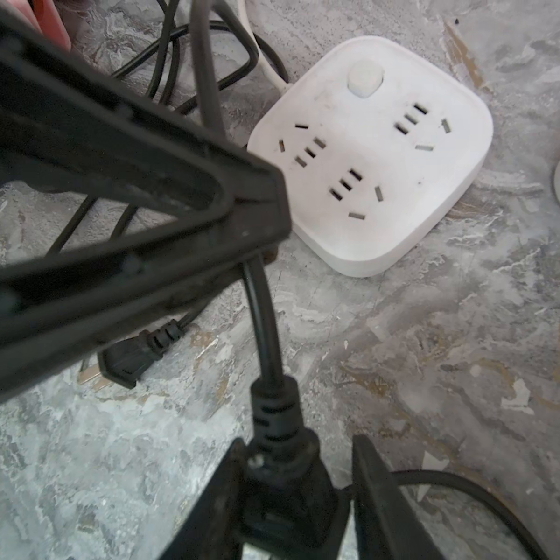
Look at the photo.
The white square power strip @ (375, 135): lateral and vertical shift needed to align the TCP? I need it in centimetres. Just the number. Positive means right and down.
(+3.3, -7.7)
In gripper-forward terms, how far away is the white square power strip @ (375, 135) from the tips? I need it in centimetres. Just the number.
9.8
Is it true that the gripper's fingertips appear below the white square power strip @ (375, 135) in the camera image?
yes
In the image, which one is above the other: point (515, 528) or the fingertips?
the fingertips
